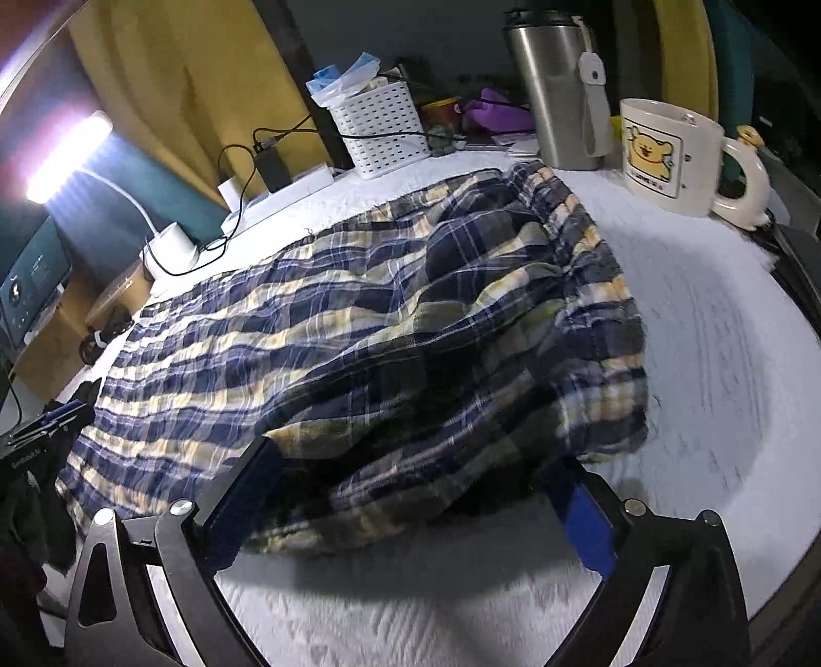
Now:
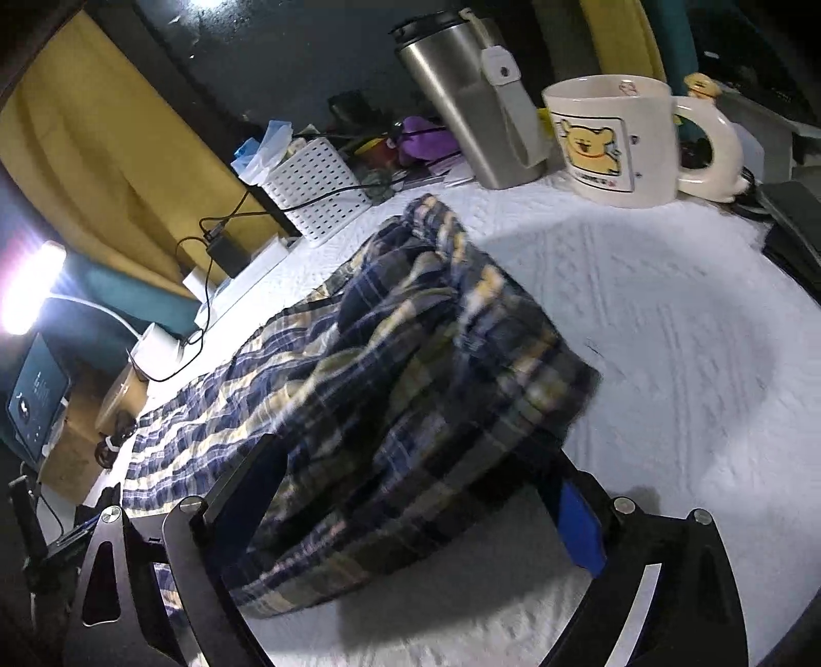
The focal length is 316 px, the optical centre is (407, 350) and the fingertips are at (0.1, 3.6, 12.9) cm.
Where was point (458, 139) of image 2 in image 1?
[536, 117]
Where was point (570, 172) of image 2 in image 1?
[625, 170]
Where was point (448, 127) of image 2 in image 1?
[530, 104]
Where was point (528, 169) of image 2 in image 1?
[589, 159]
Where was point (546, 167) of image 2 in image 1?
[603, 162]
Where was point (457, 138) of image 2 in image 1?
[536, 116]
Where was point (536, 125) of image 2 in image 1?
[607, 125]
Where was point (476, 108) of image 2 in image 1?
[560, 96]
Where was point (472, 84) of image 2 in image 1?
[562, 75]
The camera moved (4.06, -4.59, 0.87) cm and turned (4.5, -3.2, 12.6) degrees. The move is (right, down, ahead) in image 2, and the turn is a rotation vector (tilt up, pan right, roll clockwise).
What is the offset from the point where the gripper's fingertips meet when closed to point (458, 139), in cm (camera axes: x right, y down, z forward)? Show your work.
Same point in image 1: (536, 117)
Lens distortion: too large to triangulate
Estimated depth ≈ 22.0 cm
Right of the camera ≈ 4.4 cm
Down from the camera ≈ -17.9 cm
From the fingertips = (right, down, depth) − fingertips = (4.4, -17.9, 22.0) − (0.1, 3.6, 12.9) = (4.3, -21.5, 9.1) cm
Between the fingers? no
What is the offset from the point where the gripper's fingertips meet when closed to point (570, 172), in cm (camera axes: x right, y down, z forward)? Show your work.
Same point in image 1: (625, 170)
Lens distortion: too large to triangulate
Estimated depth ≈ 18.1 cm
Right of the camera ≈ 11.9 cm
Down from the camera ≈ -13.0 cm
From the fingertips = (right, down, depth) − fingertips = (11.9, -13.0, 18.1) − (0.1, 3.6, 12.9) = (11.8, -16.6, 5.2) cm
Between the fingers? no
